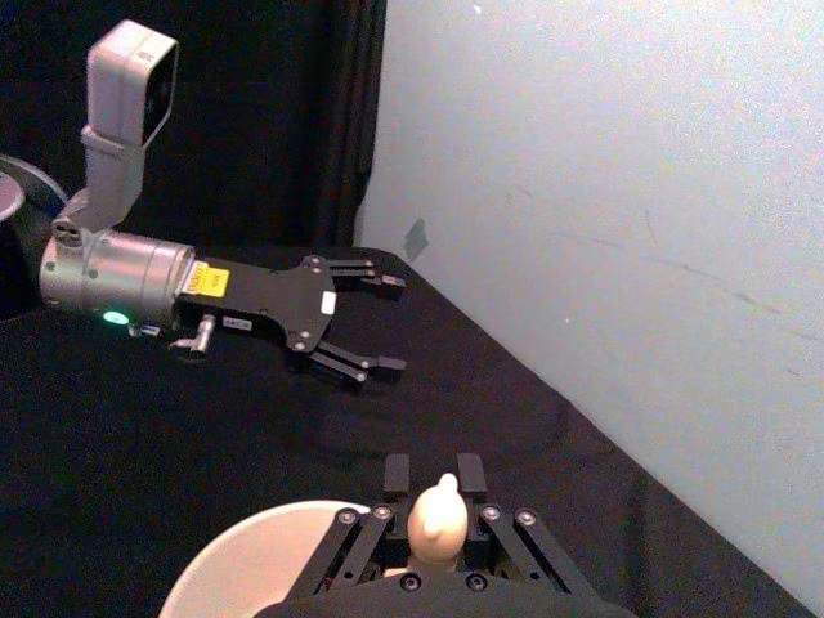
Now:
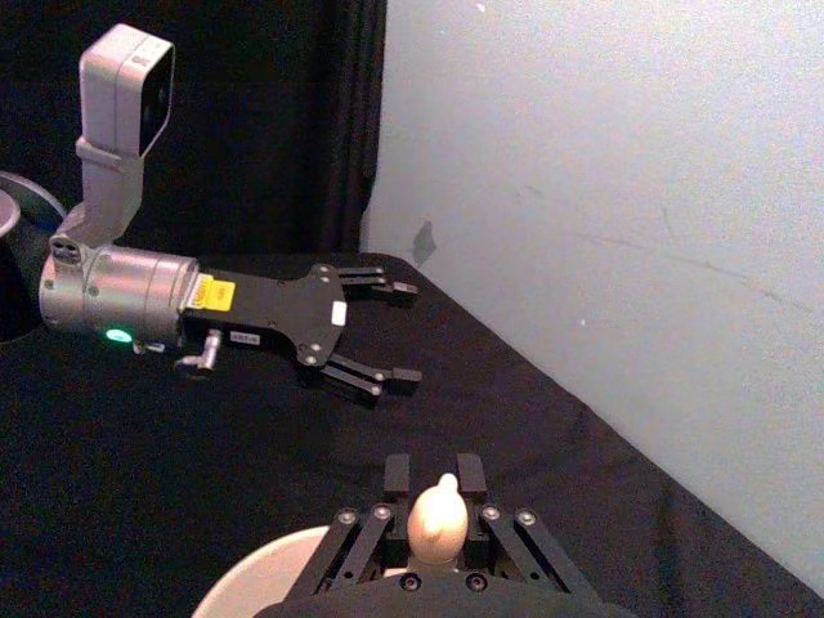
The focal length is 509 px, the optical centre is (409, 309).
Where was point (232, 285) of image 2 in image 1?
[226, 272]
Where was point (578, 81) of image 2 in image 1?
[569, 86]
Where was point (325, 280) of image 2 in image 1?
[316, 270]
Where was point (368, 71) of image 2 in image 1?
[367, 68]
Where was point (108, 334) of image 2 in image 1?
[105, 315]
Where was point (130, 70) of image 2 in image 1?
[136, 64]
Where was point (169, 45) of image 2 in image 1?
[173, 42]
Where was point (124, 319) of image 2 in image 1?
[121, 302]
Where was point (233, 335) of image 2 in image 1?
[226, 320]
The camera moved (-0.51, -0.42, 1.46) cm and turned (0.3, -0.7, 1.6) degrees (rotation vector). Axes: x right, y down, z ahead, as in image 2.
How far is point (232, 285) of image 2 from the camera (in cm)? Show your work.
Match in image 1: (226, 272)
Lens distortion: small
Corrected for the turn = (226, 272) rotated by (-0.3, 0.7, -1.6) degrees = (232, 280)
Disparity in y = 280 − 285 = -5 px, too small to triangulate
Depth by eye ≈ 32.3 cm
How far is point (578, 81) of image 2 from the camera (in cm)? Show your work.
Match in image 1: (569, 86)
Lens distortion: small
Corrected for the turn = (569, 86) rotated by (-0.3, 0.7, -1.6) degrees = (569, 84)
Disparity in x = 569 − 578 = -9 px, too small to triangulate
Depth by eye ≈ 49.8 cm
